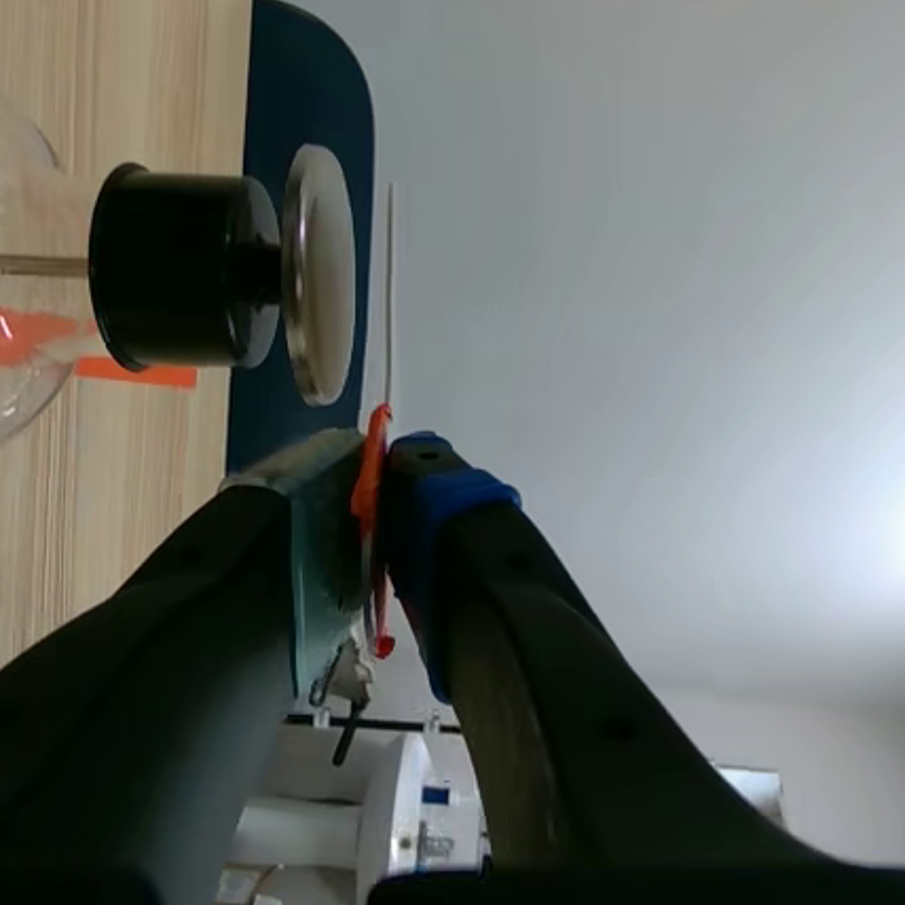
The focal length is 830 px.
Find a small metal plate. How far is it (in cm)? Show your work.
Position in the image: (320, 223)
Opposite edges: (318, 146), (318, 404)
Span in pixels = 404 - 146 = 258 px
Physical span ≈ 4.6 cm
Depth = focal length · physical span / span in pixels = 830 · 4.6 / 258 = 14.8 cm
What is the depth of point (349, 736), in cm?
228.3
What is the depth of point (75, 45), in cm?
34.2
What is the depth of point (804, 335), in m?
1.332
